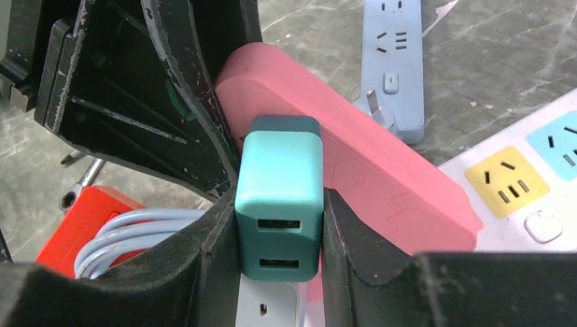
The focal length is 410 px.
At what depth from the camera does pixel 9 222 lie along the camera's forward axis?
1.306ft

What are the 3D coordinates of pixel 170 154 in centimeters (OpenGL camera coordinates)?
(-4.7, 0.4, -16.3)

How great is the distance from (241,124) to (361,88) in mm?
161

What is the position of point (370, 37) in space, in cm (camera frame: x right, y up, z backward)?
(6.3, 9.6, -30.5)

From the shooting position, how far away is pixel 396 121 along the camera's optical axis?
26.9 centimetres

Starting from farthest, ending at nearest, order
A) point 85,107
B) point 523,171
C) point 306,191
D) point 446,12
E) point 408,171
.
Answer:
point 446,12 > point 523,171 > point 408,171 > point 85,107 > point 306,191

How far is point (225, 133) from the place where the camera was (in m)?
0.151

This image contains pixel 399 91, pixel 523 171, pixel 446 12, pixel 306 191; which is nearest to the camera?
pixel 306 191

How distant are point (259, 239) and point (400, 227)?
0.079 meters

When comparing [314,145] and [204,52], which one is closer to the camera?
[314,145]

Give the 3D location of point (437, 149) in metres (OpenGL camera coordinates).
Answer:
(0.105, 0.010, -0.282)

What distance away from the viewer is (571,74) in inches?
10.62

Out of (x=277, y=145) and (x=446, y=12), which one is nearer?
(x=277, y=145)

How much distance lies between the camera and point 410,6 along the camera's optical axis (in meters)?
0.303

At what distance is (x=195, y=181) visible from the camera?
0.554ft

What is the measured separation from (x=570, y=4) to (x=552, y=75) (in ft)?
0.211

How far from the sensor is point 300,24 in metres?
0.368

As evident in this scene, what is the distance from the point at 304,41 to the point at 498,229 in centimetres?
22.5

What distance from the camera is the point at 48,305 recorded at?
38mm

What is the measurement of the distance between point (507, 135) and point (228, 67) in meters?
0.180

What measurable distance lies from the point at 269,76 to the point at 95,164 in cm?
29.2

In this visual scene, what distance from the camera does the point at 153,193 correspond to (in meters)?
0.351

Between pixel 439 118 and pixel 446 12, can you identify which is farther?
pixel 446 12
